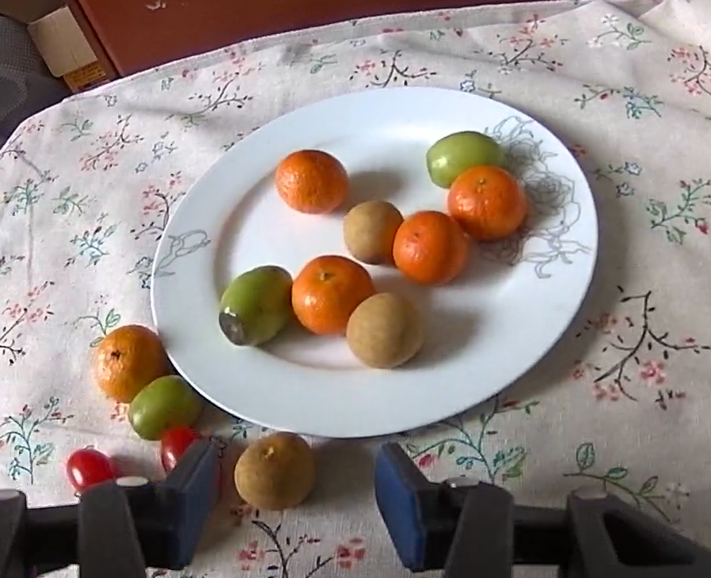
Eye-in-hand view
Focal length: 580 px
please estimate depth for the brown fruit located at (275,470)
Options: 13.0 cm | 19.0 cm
19.0 cm
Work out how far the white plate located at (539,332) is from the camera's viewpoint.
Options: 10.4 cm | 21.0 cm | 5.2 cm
21.0 cm
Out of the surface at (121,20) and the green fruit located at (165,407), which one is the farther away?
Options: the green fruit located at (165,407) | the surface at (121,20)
the surface at (121,20)
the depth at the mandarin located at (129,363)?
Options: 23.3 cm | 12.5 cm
23.3 cm
